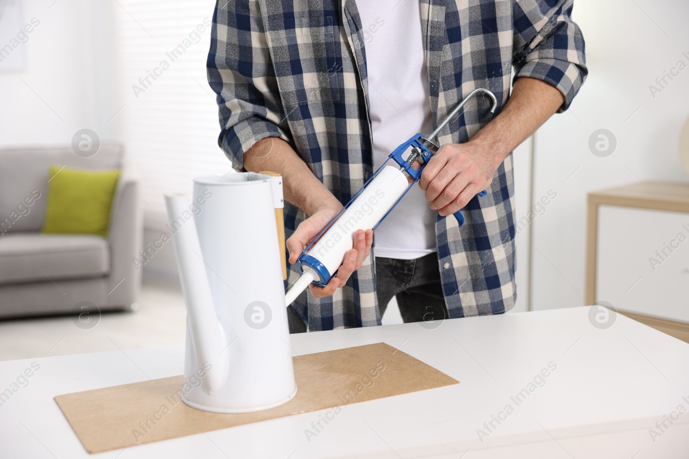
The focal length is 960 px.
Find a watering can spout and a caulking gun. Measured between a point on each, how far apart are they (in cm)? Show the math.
Watering can spout: at (198, 296), depth ~ 111.1 cm
Caulking gun: at (370, 207), depth ~ 130.0 cm
Gap across the image ~ 23.1 cm
Depth gap = 130.0 - 111.1 = 18.9 cm
Distance = sqrt(gap across the image**2 + depth gap**2) = sqrt(23.1**2 + 18.9**2) = 29.8 cm
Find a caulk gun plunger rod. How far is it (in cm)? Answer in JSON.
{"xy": [461, 106], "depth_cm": 147.5}
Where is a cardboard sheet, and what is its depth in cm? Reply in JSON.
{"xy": [182, 420], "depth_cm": 112.9}
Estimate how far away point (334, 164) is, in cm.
161.4
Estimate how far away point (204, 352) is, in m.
1.13
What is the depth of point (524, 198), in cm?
337.7
